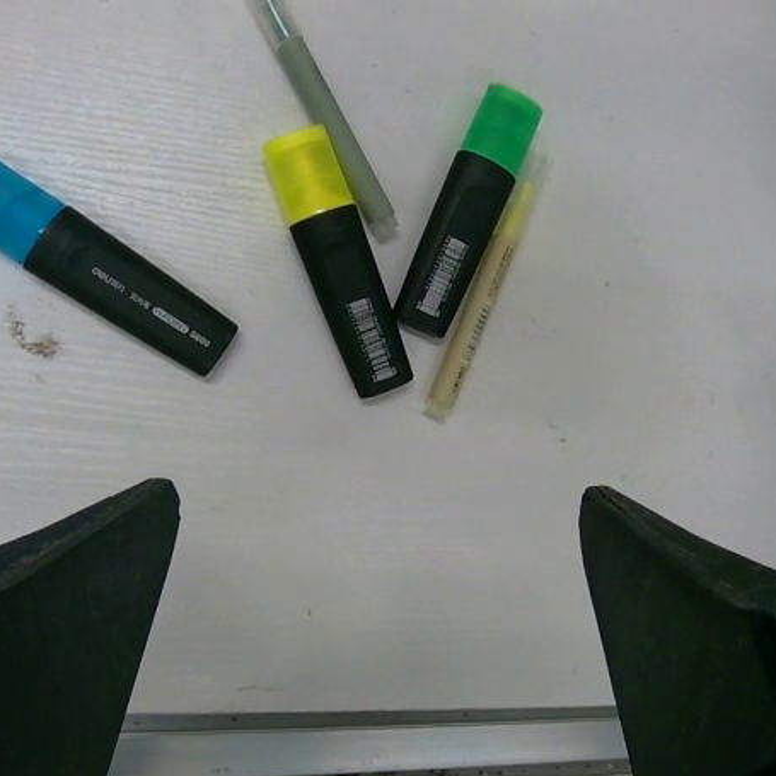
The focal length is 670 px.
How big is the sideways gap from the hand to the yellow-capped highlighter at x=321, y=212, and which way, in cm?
Left by 2.5cm
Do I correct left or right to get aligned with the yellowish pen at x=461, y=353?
Right
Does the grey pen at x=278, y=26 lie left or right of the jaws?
Left
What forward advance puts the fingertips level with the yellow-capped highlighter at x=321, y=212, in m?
Roughly 0.138m
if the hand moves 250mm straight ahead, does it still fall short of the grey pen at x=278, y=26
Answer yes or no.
No
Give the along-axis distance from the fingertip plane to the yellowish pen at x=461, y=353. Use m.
Roughly 0.113m
